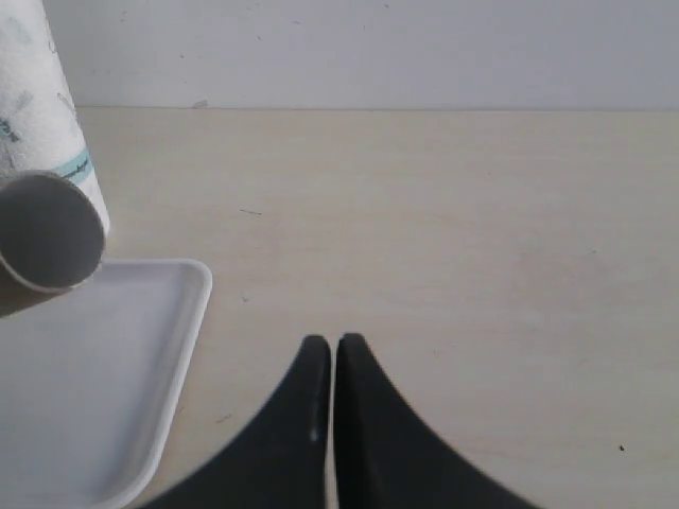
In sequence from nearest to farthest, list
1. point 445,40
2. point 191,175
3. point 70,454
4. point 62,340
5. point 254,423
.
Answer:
point 254,423 → point 70,454 → point 62,340 → point 191,175 → point 445,40

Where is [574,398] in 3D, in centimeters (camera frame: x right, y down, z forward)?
(13.9, 9.7, 31.1)

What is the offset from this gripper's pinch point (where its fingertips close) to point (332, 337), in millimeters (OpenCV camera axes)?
(-3, 39, 232)

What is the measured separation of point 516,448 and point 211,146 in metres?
0.44

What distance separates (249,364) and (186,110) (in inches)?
17.05

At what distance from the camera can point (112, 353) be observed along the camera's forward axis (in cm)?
34.3

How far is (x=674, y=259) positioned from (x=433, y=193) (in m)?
0.20

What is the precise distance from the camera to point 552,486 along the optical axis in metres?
0.27

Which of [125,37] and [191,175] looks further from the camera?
[125,37]

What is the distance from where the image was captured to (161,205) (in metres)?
0.49

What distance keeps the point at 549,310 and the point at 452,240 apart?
9.9cm

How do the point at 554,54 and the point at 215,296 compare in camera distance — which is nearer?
the point at 215,296

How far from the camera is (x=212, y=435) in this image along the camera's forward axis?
0.30 m

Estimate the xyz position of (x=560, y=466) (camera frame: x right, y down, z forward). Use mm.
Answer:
(117, 123, 278)

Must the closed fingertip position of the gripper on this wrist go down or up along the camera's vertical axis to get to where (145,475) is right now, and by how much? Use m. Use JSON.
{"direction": "down", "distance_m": 0.094}

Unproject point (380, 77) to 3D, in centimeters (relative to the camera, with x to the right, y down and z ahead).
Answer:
(5.1, -18.7, 63.0)

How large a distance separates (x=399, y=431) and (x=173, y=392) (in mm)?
264

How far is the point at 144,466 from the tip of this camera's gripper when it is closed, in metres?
0.21

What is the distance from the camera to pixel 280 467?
6.7 cm

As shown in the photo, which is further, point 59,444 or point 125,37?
point 125,37

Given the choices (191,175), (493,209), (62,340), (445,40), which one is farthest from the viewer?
(445,40)

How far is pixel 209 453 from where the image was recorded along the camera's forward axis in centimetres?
28.8

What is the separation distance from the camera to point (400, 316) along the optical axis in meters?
0.37

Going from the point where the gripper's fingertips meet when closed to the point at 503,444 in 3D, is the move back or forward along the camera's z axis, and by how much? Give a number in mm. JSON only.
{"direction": "forward", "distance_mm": 168}

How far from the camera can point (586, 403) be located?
30.8cm

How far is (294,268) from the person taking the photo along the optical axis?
41.2 cm

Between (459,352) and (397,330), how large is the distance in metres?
0.04
